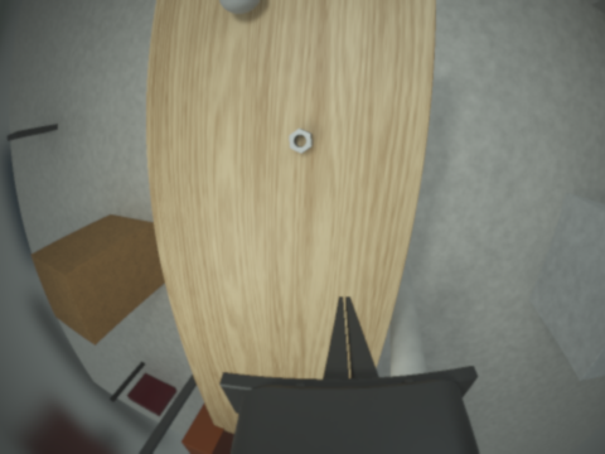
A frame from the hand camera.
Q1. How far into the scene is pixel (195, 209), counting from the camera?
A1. Seen from the camera, pixel (195, 209) lies at a depth of 19.8 inches.

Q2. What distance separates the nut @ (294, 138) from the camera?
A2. The picture puts the nut @ (294, 138) at a depth of 15.5 inches.

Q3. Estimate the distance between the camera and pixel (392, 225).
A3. Pixel (392, 225) appears at a camera distance of 16.5 inches.

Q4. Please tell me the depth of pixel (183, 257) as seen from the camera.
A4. In camera coordinates, pixel (183, 257) has a depth of 21.8 inches.

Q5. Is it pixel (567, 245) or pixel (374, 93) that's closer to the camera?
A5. Between pixel (567, 245) and pixel (374, 93), the one more in the foreground is pixel (374, 93).

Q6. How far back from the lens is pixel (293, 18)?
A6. In camera coordinates, pixel (293, 18) has a depth of 13.4 inches.

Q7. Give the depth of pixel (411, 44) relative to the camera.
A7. Pixel (411, 44) is at a depth of 12.4 inches.

